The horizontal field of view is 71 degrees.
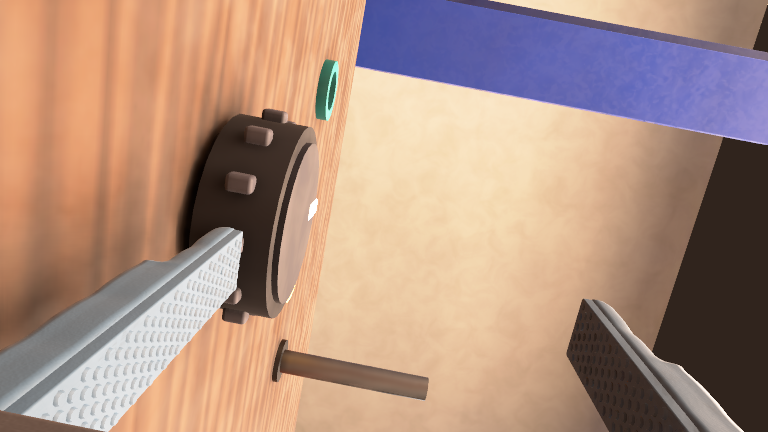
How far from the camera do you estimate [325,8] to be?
46.8 cm

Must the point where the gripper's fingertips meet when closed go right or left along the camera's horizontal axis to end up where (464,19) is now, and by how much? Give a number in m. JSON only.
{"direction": "right", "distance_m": 0.239}

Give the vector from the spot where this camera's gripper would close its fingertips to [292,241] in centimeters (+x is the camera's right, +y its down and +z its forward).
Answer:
(-5.4, -1.7, 6.2)

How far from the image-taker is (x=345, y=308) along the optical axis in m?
8.048

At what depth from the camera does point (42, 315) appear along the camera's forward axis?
15.0 centimetres

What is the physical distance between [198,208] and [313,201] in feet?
0.294

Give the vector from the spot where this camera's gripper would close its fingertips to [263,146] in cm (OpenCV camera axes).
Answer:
(-6.3, -6.1, 3.7)

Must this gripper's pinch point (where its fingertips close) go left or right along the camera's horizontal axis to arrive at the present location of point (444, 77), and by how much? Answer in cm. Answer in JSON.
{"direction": "right", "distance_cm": 18.2}

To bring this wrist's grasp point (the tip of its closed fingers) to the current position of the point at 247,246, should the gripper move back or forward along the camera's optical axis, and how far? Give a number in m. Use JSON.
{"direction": "forward", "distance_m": 0.027}

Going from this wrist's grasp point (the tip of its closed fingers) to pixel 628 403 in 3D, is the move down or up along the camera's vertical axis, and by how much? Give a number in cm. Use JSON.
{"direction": "down", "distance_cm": 2.3}

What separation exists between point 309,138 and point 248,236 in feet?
0.227

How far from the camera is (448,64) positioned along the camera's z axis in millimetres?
1697

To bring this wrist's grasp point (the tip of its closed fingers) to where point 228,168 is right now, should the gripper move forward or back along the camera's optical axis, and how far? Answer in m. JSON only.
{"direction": "forward", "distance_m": 0.029}

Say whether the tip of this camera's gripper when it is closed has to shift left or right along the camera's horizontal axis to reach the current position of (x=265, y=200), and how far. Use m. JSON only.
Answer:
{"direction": "left", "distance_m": 0.059}

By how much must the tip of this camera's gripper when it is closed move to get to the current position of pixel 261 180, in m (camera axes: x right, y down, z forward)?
(-0.061, -0.045, 0.028)

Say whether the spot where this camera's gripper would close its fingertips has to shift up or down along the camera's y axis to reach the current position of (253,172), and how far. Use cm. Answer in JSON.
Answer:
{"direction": "up", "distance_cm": 4.8}

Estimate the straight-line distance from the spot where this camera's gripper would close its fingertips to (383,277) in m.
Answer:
7.744

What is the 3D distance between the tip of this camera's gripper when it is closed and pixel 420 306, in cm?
789.3

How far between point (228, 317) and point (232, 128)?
0.091 metres

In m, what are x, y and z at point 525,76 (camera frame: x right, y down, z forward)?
(0.442, -0.436, 1.692)
